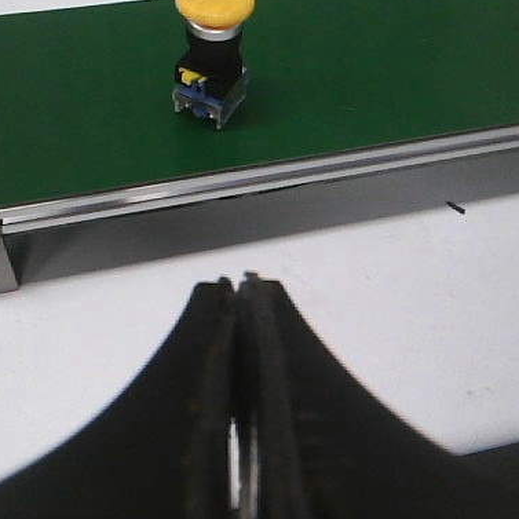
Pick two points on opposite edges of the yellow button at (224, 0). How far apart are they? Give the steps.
Real size ≈ 3.7 cm
Endpoints: (175, 0), (253, 0)
Apparent size = 253 − 175 = 78 px
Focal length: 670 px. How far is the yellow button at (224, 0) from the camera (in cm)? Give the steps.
Depth = focal length × real size / apparent size = 670 × 3.7 / 78 = 31.8 cm
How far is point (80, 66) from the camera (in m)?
0.396
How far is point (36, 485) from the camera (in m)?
0.061
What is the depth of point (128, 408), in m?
0.076
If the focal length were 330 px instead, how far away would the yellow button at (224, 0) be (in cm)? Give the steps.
Depth = focal length × real size / apparent size = 330 × 3.7 / 78 = 15.7 cm
